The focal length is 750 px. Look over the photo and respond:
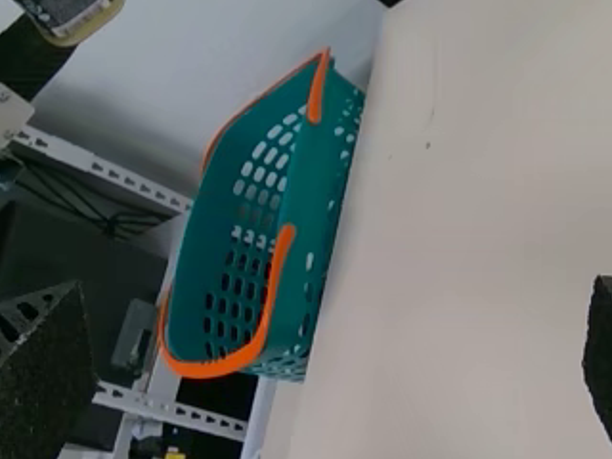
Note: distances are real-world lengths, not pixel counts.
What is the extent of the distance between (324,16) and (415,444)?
25.59 inches

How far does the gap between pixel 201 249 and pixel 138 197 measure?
0.54 m

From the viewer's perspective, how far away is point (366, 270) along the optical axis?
2.417 feet

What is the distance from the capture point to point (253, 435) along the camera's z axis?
1268 mm

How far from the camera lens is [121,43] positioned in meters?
1.22

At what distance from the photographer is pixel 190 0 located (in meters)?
1.08

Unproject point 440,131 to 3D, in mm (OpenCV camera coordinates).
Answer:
(129, -92, 719)

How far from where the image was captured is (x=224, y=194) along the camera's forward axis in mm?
1047

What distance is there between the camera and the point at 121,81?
4.320 ft

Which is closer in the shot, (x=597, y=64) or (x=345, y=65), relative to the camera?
(x=597, y=64)

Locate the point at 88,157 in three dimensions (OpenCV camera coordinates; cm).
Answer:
(-37.3, -12.0, 137.0)

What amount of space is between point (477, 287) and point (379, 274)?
14.1cm

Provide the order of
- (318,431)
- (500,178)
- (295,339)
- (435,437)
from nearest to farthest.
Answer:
(435,437) → (500,178) → (318,431) → (295,339)

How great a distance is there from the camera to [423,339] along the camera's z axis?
62.1 cm

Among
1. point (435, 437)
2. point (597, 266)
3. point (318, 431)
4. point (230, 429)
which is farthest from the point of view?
point (230, 429)

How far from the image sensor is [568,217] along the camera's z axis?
21.05 inches

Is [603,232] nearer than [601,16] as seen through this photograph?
Yes

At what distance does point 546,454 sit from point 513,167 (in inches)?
9.55

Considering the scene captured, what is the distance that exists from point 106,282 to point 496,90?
92.8 centimetres

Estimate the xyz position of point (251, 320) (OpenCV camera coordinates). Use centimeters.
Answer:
(-7.1, 12.1, 100.0)

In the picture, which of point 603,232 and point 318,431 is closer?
point 603,232

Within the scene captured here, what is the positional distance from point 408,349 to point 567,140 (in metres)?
0.21

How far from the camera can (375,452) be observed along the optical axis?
2.018 ft
